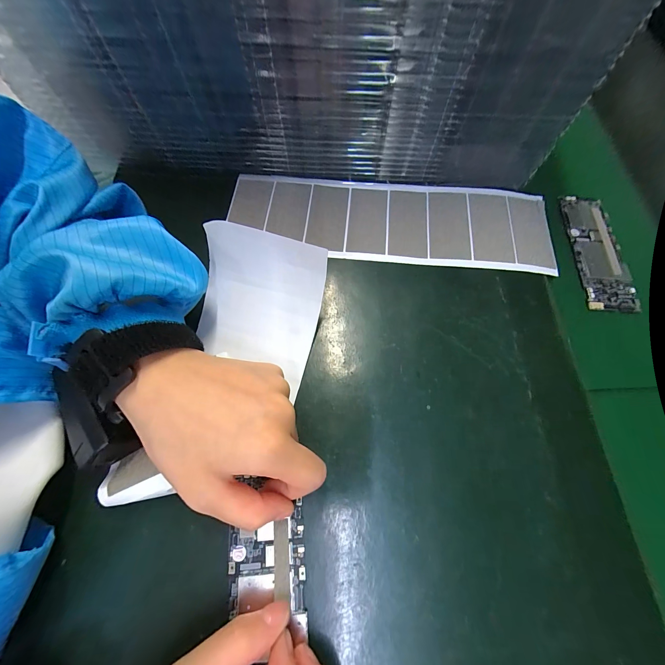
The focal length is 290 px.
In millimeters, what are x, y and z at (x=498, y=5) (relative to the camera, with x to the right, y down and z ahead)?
(96, -189, 169)

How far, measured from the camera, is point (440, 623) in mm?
167

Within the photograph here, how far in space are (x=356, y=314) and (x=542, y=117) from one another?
20.9cm

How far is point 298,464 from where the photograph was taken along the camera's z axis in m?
0.153

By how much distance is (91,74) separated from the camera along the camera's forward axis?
220mm

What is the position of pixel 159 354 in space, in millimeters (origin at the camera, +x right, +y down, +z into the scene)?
(-94, 12, 160)

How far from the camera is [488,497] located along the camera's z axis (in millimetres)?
189

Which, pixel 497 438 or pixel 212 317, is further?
pixel 212 317

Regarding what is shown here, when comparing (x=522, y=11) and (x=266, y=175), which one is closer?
(x=522, y=11)

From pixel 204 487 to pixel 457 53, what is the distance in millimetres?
295

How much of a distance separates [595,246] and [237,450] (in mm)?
342

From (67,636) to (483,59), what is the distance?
1.408ft

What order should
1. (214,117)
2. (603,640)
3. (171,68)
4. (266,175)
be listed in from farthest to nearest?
(266,175)
(214,117)
(171,68)
(603,640)

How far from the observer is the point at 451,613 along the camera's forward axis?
0.168 meters

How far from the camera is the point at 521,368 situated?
8.65 inches

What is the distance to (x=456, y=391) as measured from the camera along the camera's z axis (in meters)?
0.214

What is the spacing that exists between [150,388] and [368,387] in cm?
13.7

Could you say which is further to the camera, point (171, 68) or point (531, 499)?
point (171, 68)

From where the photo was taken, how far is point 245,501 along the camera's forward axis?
0.509 ft

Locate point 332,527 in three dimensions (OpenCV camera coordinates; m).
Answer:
(0.000, 0.122, 0.182)

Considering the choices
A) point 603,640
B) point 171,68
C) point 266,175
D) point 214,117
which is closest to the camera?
point 603,640

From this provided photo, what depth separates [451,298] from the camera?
24.2 cm

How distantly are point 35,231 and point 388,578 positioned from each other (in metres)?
0.308
